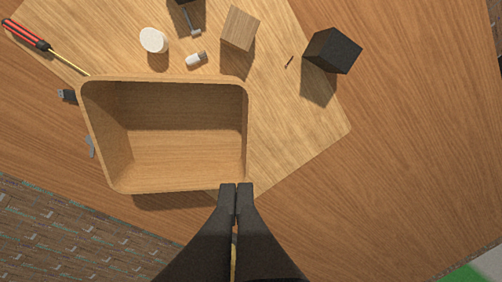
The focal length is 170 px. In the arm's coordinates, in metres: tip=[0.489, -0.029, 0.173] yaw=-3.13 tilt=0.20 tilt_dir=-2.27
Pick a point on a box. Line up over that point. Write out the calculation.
Box: at (332, 51)
Where the gripper would land: (226, 101)
Gap right in the picture ~ 0.180 m
Gap up in the picture ~ 0.086 m
Picture right, in the arm's axes = (cos(yaw), sin(yaw)) = (cos(-3.13), sin(-3.13)) = (-1.000, -0.012)
Picture up, in the arm's axes = (-sin(yaw), cos(yaw)) = (0.012, -1.000)
Move = gap right * picture right + gap up * picture up = 0.180 * (-1.000, -0.012) + 0.086 * (0.012, -1.000) = (-0.179, -0.088) m
New position = tip + move = (0.489, -0.029) + (-0.179, -0.088) = (0.310, -0.117) m
Distance to move = sqrt((-0.179)**2 + (-0.088)**2) = 0.199 m
Already lined up (within 0.02 m)? 0.199 >= 0.02, so no
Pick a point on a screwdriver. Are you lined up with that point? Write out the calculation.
Screwdriver: at (31, 38)
Where the gripper would land: (226, 101)
Gap right in the picture ~ -0.284 m
Gap up in the picture ~ 0.115 m
Picture right, in the arm's axes = (cos(yaw), sin(yaw)) = (cos(-3.13), sin(-3.13)) = (-1.000, -0.012)
Picture up, in the arm's axes = (-sin(yaw), cos(yaw)) = (0.012, -1.000)
Move = gap right * picture right + gap up * picture up = -0.284 * (-1.000, -0.012) + 0.115 * (0.012, -1.000) = (0.285, -0.112) m
New position = tip + move = (0.489, -0.029) + (0.285, -0.112) = (0.774, -0.141) m
Distance to move = sqrt(0.285**2 + (-0.112)**2) = 0.306 m
Lined up (within 0.02 m)? 0.306 >= 0.02, so no
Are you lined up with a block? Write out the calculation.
Block: at (239, 29)
Where the gripper would land: (226, 101)
Gap right in the picture ~ 0.029 m
Gap up in the picture ~ 0.121 m
Picture right, in the arm's axes = (cos(yaw), sin(yaw)) = (cos(-3.13), sin(-3.13)) = (-1.000, -0.012)
Picture up, in the arm's axes = (-sin(yaw), cos(yaw)) = (0.012, -1.000)
Move = gap right * picture right + gap up * picture up = 0.029 * (-1.000, -0.012) + 0.121 * (0.012, -1.000) = (-0.028, -0.121) m
New position = tip + move = (0.489, -0.029) + (-0.028, -0.121) = (0.461, -0.150) m
Distance to move = sqrt((-0.028)**2 + (-0.121)**2) = 0.124 m
Lined up (within 0.02 m)? 0.124 >= 0.02, so no
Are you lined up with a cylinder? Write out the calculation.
Cylinder: at (154, 40)
Where the gripper would land: (226, 101)
Gap right in the picture ~ -0.106 m
Gap up in the picture ~ 0.109 m
Picture right, in the arm's axes = (cos(yaw), sin(yaw)) = (cos(-3.13), sin(-3.13)) = (-1.000, -0.012)
Picture up, in the arm's axes = (-sin(yaw), cos(yaw)) = (0.012, -1.000)
Move = gap right * picture right + gap up * picture up = -0.106 * (-1.000, -0.012) + 0.109 * (0.012, -1.000) = (0.107, -0.108) m
New position = tip + move = (0.489, -0.029) + (0.107, -0.108) = (0.596, -0.137) m
Distance to move = sqrt(0.107**2 + (-0.108)**2) = 0.152 m
Lined up (within 0.02 m)? 0.152 >= 0.02, so no
